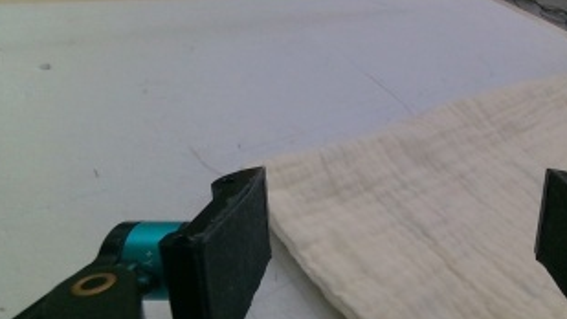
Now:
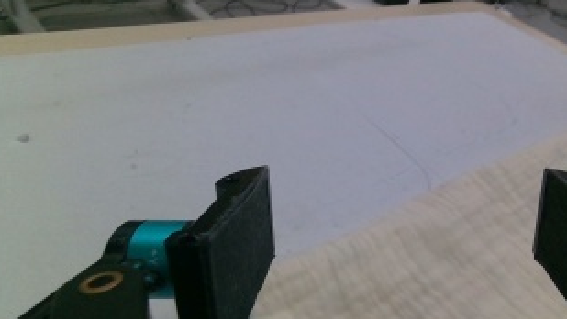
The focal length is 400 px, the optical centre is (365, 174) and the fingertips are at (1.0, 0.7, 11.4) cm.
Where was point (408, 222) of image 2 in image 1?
[390, 134]
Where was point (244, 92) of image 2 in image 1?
[243, 42]
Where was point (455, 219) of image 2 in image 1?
[432, 134]
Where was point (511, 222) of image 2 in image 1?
[482, 143]
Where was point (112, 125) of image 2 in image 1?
[124, 61]
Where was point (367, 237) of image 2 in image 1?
[355, 143]
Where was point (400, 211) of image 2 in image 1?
[384, 128]
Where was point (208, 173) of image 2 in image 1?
[211, 100]
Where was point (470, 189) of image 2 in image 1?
[446, 114]
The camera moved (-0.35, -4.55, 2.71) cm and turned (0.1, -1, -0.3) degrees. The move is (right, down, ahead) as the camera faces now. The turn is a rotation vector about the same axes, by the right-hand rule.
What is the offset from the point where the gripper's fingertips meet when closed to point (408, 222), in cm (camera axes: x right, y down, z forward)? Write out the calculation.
In image 1: (390, 134)
Lens distortion: small
Corrected for the turn = (390, 134) rotated by (-0.1, 1, 0.3) degrees = (397, 135)
Shift in y = 135 - 222 = -87 px
Pixels from centre = 135 - 174 = -39 px
Depth = (focal length * move down - pixels from centre * move ahead) / shift = (400 * (-4.55) - (-39) * 2.71) / (-87) = (-1820 - (-105.69)) / (-87) = -1714.31 / (-87) = 19.7 cm
Right of the camera = (x - centre x) * depth / focal length = (408 - 365) * 19.7 / 400 = 2.1 cm
Down from the camera = (y - centre y) * depth / focal length = (222 - 174) * 19.7 / 400 = 2.4 cm
Offset = (right, down, depth) - fingertips = (2.1, 2.4, 19.7) - (1.0, 0.7, 11.4) = (1.1, 1.7, 8.3) cm
Between the fingers? no
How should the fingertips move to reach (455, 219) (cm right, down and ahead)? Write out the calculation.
In image 1: (432, 134)
Lens distortion: small
Corrected for the turn = (432, 134) rotated by (-0.1, 1, 0.3) degrees = (439, 135)
Shift in y = 135 - 219 = -84 px
Pixels from centre = 135 - 174 = -39 px
Depth = (focal length * move down - pixels from centre * move ahead) / shift = (400 * (-4.55) - (-39) * 2.71) / (-84) = (-1820 - (-105.69)) / (-84) = -1714.31 / (-84) = 20.4 cm
Right of the camera = (x - centre x) * depth / focal length = (455 - 365) * 20.4 / 400 = 4.6 cm
Down from the camera = (y - centre y) * depth / focal length = (219 - 174) * 20.4 / 400 = 2.3 cm
Offset = (right, down, depth) - fingertips = (4.6, 2.3, 20.4) - (1.0, 0.7, 11.4) = (3.6, 1.6, 9.0) cm
Between the fingers? no
